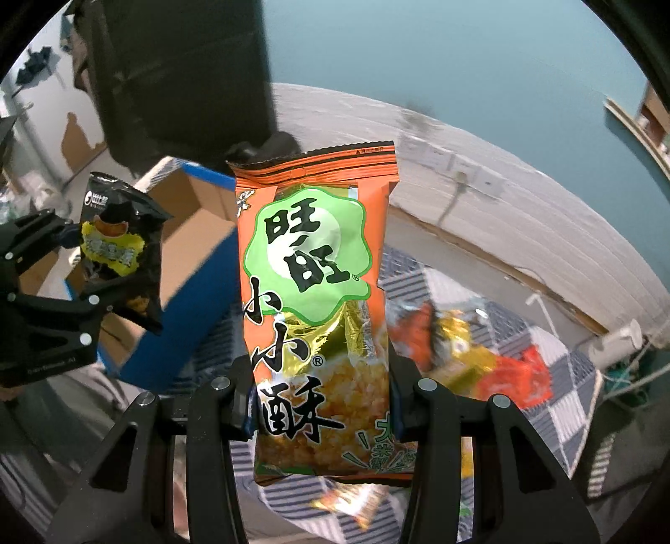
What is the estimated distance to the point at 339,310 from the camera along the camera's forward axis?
0.083m

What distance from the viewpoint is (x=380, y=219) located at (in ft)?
0.334

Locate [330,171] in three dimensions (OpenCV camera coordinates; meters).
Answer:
(0.003, -0.044, 0.110)

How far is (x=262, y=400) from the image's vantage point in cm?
7.4

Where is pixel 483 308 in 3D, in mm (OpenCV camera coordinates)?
(237, 56, 329)

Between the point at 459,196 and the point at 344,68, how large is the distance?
1.754 feet

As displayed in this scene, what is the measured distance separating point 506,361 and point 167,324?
1.432 ft

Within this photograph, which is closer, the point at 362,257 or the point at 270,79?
the point at 362,257

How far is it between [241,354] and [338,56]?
79.3 centimetres

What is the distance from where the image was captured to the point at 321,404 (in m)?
0.072

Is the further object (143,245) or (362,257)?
(143,245)

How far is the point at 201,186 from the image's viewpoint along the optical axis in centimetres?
42.1

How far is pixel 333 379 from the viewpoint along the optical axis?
75mm

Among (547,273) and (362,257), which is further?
(547,273)

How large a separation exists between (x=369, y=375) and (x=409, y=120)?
0.761m

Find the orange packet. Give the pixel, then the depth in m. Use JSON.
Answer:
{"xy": [318, 301], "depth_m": 0.084}

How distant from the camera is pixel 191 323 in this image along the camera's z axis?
11.30 inches

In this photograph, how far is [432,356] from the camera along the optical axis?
0.278 metres
